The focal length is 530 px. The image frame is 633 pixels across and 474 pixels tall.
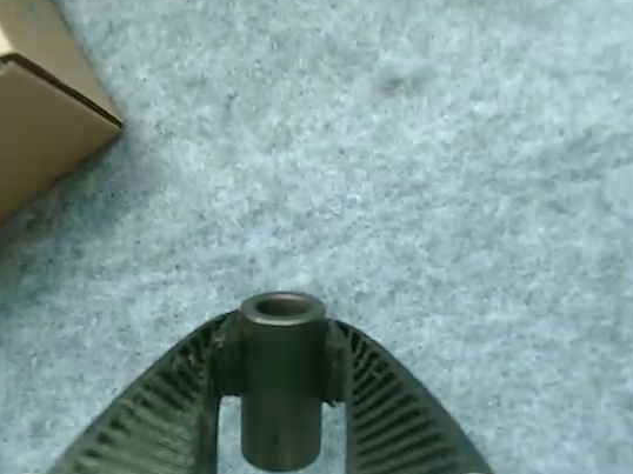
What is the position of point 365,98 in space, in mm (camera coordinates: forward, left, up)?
(159, -15, 42)

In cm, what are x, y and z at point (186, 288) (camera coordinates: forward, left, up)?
(16.2, 4.0, -1.6)

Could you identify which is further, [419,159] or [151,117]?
[151,117]

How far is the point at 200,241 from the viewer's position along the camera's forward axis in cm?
16.4

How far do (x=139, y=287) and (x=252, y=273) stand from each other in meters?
0.037

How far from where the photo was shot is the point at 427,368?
0.475ft

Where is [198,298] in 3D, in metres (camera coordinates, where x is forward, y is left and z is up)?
(0.161, 0.036, -0.019)

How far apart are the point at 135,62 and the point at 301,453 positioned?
13.5 centimetres

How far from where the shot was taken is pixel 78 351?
167 mm

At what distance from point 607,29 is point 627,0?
10 millimetres

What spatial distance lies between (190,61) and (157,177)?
0.040 metres

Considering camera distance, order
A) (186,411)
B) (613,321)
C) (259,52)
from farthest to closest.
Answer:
(259,52) > (613,321) > (186,411)

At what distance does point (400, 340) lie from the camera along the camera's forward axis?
147 millimetres

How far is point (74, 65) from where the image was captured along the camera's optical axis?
16.5cm

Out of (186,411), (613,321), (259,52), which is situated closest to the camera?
(186,411)

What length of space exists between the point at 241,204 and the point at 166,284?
0.111 feet

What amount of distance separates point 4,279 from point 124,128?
64mm

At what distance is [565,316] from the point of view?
0.458 ft

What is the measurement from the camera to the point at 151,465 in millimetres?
80

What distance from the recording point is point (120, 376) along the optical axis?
163 mm

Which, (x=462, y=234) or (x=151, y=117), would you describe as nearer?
(x=462, y=234)

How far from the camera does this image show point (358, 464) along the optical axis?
8.4cm

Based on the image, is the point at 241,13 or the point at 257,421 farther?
the point at 241,13
